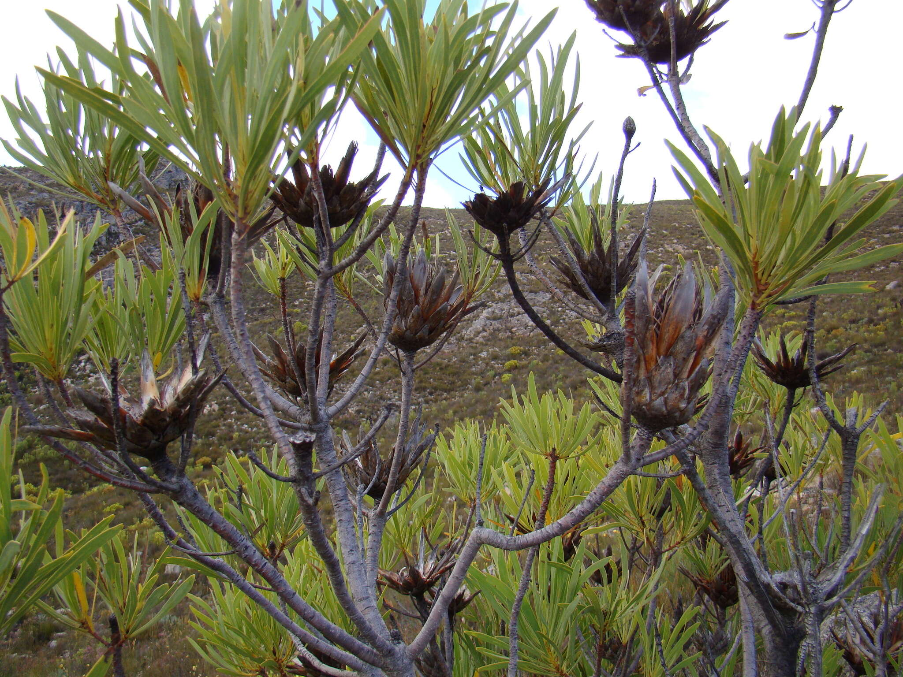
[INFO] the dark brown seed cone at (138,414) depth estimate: 337 millimeters
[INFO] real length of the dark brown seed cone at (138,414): 115 millimeters
